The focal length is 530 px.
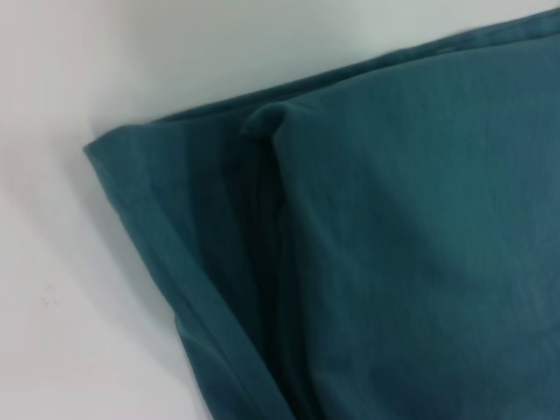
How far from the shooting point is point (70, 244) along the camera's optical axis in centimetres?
16.8

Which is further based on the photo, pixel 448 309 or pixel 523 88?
pixel 523 88

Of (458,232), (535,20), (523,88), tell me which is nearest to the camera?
(458,232)

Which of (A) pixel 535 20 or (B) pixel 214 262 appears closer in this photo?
(B) pixel 214 262

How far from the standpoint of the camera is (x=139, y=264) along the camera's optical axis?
0.177 m

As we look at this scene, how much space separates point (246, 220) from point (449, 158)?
10.4 cm

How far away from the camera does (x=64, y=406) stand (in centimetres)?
15.9

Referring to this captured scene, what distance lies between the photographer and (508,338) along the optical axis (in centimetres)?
24.2

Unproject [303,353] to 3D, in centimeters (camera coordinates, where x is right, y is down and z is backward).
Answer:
(1.0, 4.9, -18.6)

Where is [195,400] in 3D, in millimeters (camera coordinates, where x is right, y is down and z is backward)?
(-26, 62, -178)

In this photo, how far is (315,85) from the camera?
0.228 metres

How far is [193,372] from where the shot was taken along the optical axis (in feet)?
0.596

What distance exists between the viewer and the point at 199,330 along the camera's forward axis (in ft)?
0.593

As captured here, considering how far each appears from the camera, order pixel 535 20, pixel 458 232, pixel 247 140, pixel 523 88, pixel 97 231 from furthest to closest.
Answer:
pixel 535 20, pixel 523 88, pixel 458 232, pixel 247 140, pixel 97 231

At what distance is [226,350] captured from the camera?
18.2cm

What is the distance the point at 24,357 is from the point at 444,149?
0.185m

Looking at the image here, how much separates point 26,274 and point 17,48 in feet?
0.237

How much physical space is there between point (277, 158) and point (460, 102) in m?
0.108

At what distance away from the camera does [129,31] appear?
19.2 centimetres

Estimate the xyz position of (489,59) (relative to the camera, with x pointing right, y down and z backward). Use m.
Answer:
(0.107, -0.077, -0.267)

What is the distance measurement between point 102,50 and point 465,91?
0.164 meters

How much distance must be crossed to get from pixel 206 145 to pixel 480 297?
0.451ft
